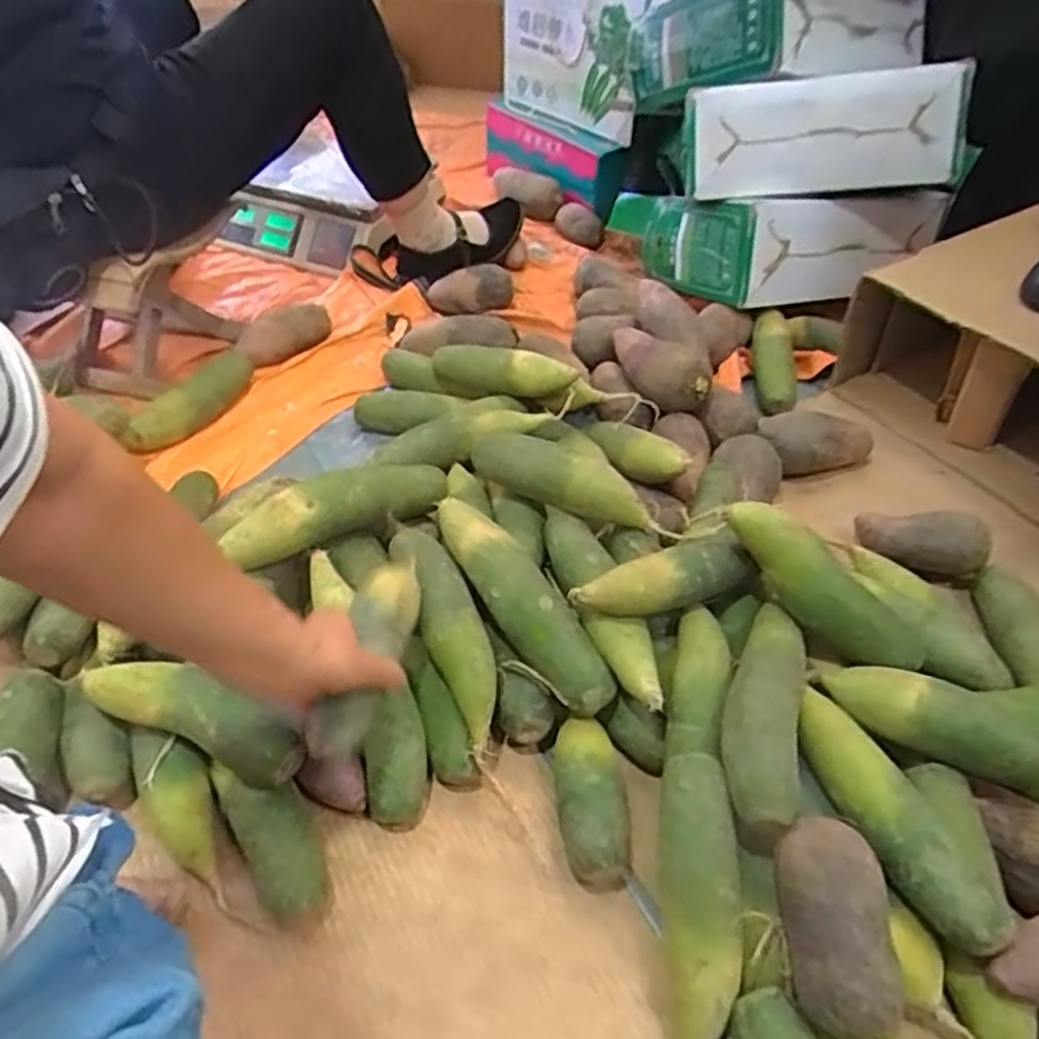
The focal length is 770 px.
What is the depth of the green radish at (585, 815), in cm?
63.2
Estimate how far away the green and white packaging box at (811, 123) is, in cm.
105.0
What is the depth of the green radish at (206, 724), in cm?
62.2
